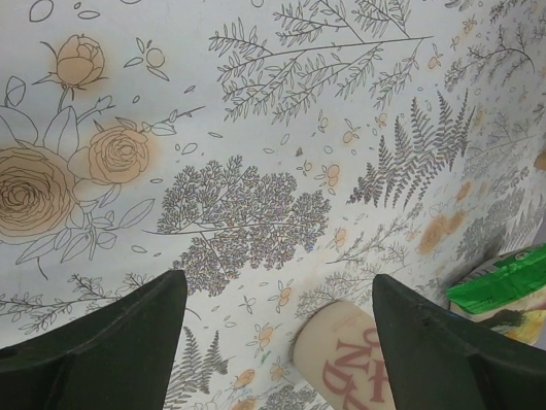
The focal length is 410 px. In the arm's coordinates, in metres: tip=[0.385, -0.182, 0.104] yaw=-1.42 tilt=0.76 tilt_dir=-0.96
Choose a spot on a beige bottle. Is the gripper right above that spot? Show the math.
Beige bottle: pixel (338, 359)
Spot straight below the gripper: (172, 199)
Error right in the picture ~ 0.092 m
Error up in the picture ~ -0.151 m
Picture right, in the arm's axes = (cos(yaw), sin(yaw)) = (cos(-1.42), sin(-1.42)) = (0.150, -0.989)
Picture up, in the arm's axes = (-sin(yaw), cos(yaw)) = (0.989, 0.150)
Move = error right * picture right + error up * picture up = 0.092 * (0.150, -0.989) + (-0.151) * (0.989, 0.150) = (-0.136, -0.114) m
Goal = tip + move = (0.385, -0.182) + (-0.136, -0.114) = (0.249, -0.296) m
Distance to move = sqrt((-0.136)**2 + (-0.114)**2) = 0.177 m
Lined up (within 0.02 m)? 0.177 >= 0.02, so no
